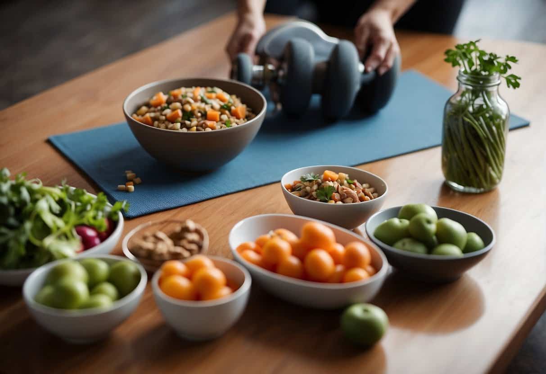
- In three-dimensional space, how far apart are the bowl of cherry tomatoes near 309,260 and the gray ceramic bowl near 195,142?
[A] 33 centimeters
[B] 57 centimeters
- A
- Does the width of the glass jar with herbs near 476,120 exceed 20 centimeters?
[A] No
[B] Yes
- A
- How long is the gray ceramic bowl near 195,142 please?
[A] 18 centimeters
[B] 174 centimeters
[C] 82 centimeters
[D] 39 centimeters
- A
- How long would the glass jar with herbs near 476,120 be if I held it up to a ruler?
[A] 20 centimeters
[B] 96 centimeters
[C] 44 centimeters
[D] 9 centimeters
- A
